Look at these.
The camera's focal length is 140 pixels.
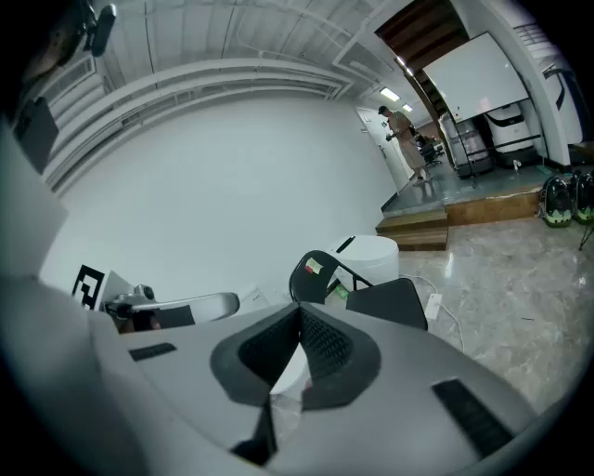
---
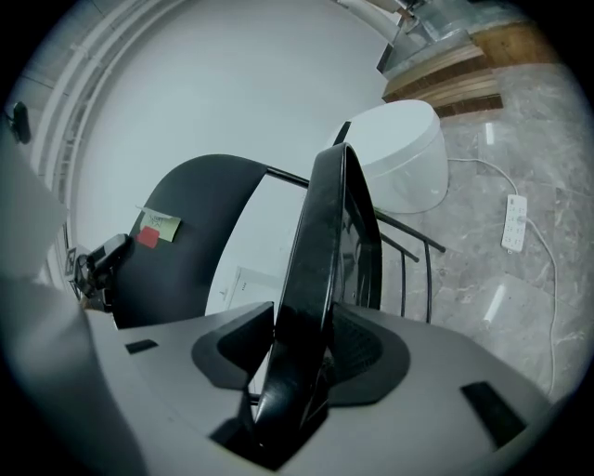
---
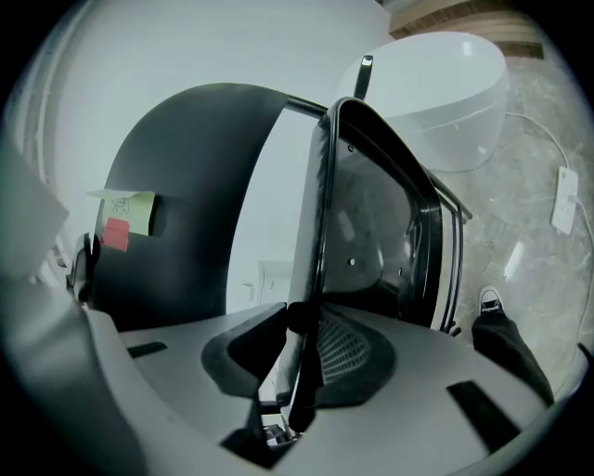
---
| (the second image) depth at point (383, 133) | 43 centimeters |
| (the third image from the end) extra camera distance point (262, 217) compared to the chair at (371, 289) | 53 centimeters |
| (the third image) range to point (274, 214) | 84 centimeters |
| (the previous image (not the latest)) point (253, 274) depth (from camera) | 76 centimeters |
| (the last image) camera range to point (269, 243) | 91 centimeters |
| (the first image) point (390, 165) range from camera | 258 centimeters |
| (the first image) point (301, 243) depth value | 147 centimeters |
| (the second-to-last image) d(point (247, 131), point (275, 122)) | 20 centimeters |
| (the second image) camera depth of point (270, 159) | 88 centimeters |
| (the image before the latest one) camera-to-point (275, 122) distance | 82 centimeters |
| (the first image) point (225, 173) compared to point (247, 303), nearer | Point (247, 303) |
